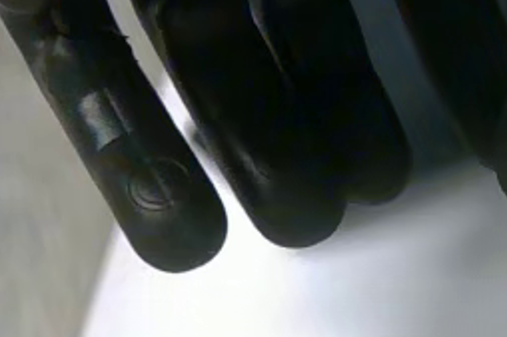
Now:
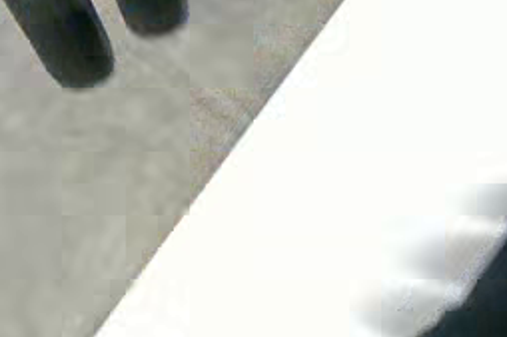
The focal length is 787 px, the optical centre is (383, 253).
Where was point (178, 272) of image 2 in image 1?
[119, 325]
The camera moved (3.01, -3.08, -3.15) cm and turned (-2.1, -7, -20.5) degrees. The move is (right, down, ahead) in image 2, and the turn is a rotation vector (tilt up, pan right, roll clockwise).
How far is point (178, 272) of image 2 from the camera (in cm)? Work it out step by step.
In image 1: (119, 325)
Lens distortion: small
Corrected for the turn = (119, 325) rotated by (2.1, 7, 20.5) degrees = (217, 218)
Parallax in y = 218 - 272 = -54 px
Pixels from centre = 218 - 253 = -35 px
Depth = (focal length · move down - pixels from centre · move ahead) / parallax = (787 · (-3.08) - (-35) · (-3.15)) / (-54) = (-2423.96 - 110.25) / (-54) = -2534.21 / (-54) = 46.9 cm
